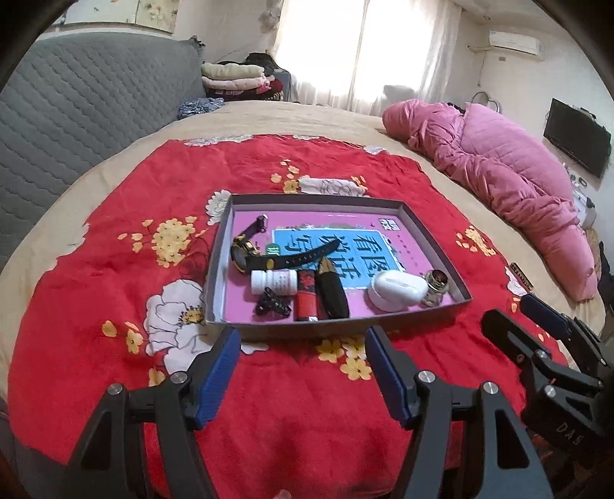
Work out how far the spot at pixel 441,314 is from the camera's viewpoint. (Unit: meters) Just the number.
0.240
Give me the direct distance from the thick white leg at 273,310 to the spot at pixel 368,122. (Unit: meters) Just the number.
No thick white leg visible
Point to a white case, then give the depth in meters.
395,293, 0.230 m
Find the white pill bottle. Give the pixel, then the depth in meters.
274,281, 0.235 m
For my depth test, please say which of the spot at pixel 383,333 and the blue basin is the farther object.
No blue basin in this image
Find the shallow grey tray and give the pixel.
219,269
